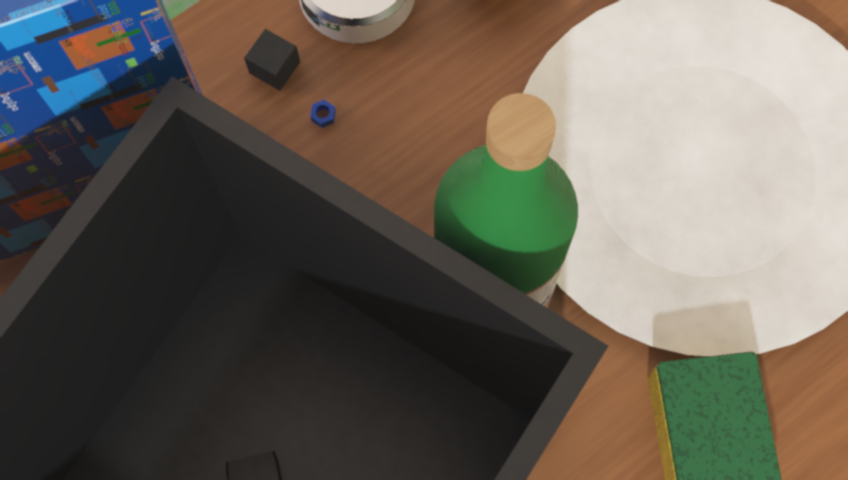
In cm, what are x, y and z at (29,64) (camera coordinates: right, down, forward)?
(-19.8, -8.8, 61.5)

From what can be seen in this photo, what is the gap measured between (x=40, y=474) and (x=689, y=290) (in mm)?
429

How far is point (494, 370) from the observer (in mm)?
726

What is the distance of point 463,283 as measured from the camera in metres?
0.59

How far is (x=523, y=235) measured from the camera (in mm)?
606

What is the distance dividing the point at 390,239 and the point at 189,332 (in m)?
0.26

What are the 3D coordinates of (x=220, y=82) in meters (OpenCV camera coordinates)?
(-0.144, -0.112, 0.868)

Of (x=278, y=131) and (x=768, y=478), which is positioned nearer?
(x=768, y=478)

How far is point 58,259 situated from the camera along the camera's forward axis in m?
0.60

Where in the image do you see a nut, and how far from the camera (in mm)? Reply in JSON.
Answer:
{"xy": [319, 107], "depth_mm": 856}

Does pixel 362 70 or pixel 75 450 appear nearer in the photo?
pixel 75 450

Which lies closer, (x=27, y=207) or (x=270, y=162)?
(x=270, y=162)

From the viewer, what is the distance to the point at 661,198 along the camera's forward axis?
0.84 meters

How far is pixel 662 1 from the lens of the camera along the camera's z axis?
2.853 feet

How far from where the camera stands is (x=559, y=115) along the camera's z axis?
0.85 meters

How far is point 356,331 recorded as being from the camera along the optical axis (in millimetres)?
811

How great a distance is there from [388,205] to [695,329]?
0.22m

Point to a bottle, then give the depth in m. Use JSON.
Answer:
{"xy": [511, 200], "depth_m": 0.581}

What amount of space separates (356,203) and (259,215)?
0.477 feet
